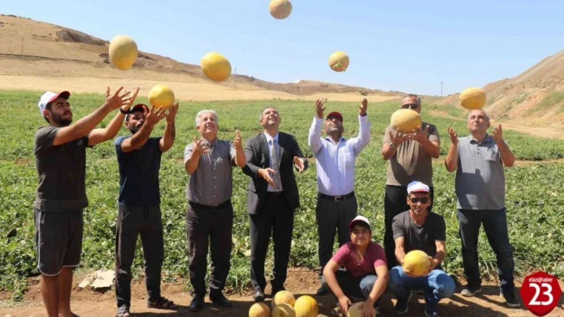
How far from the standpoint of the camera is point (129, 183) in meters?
4.73

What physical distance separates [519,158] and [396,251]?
14.0 m

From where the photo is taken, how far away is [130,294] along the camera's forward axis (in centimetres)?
519

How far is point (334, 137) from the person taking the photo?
5547 mm

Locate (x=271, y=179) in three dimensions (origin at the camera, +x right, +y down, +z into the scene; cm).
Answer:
(-11, 22, 480)

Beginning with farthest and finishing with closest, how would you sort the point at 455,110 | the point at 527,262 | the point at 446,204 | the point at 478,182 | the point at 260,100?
1. the point at 260,100
2. the point at 455,110
3. the point at 446,204
4. the point at 527,262
5. the point at 478,182

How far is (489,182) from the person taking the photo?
516 centimetres

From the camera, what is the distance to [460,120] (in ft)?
109

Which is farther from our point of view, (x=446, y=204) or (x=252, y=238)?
(x=446, y=204)

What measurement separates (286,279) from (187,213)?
1687 millimetres

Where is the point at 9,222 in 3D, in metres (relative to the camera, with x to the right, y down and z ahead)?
(-4.22, 0.99, 7.30)

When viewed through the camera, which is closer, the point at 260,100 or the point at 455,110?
the point at 455,110

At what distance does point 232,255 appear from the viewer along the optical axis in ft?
20.6

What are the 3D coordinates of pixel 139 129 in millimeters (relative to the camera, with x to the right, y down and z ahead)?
(-1349, -275, 4473)

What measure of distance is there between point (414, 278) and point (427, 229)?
1.74 ft

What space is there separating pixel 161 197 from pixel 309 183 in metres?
3.46

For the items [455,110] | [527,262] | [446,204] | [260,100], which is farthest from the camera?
[260,100]

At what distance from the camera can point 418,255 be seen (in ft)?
15.0

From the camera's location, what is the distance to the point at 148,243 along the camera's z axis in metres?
4.91

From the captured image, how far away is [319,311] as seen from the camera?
5000 millimetres

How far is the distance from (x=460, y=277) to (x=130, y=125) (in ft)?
14.2

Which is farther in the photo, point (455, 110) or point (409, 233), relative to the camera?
point (455, 110)

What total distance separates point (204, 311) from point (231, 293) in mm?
639
